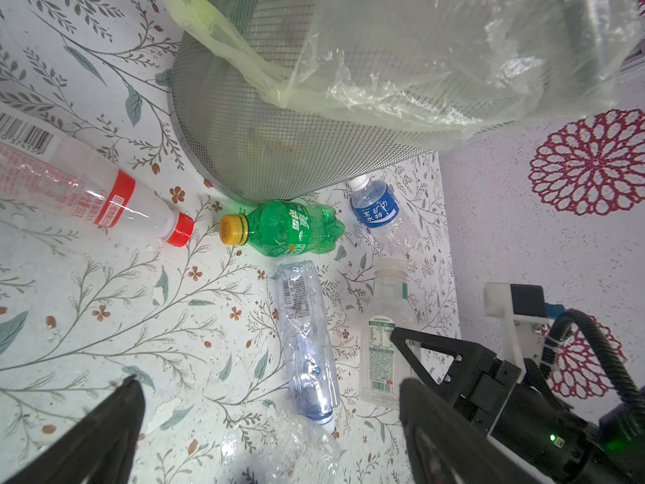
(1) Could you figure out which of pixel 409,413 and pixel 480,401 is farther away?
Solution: pixel 480,401
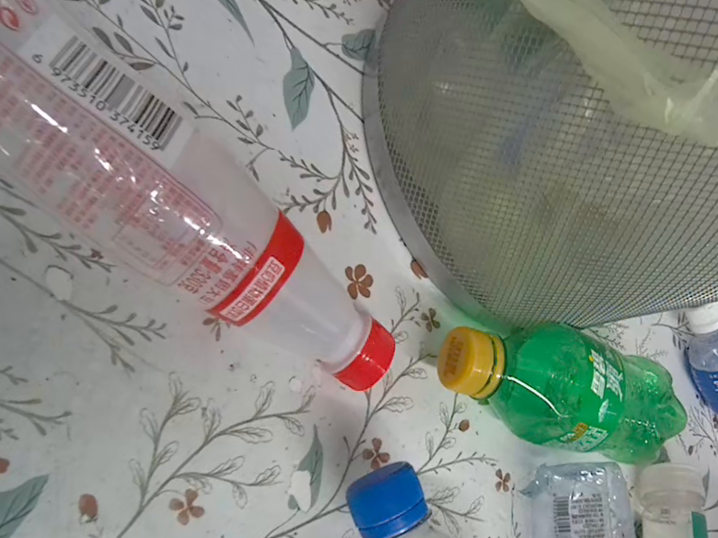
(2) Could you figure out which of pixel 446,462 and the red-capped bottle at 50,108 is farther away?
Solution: pixel 446,462
